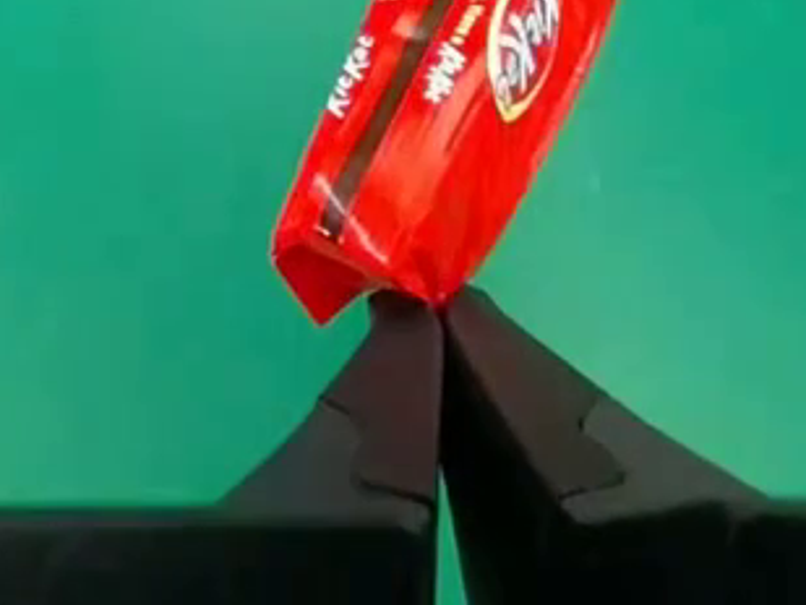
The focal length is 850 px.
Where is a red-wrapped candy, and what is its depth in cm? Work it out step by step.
Pixel: (476, 22)
Edges: (368, 10), (571, 99)
Size in the image = √((571 - 368)² + (99 - 10)²) = 222 px
Real size ≈ 2.8 cm
Distance = focal length × real size / size in the image = 850 × 2.8 / 222 = 10.7 cm
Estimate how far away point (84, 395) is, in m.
0.22
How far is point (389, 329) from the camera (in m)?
0.09
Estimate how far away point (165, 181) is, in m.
0.24
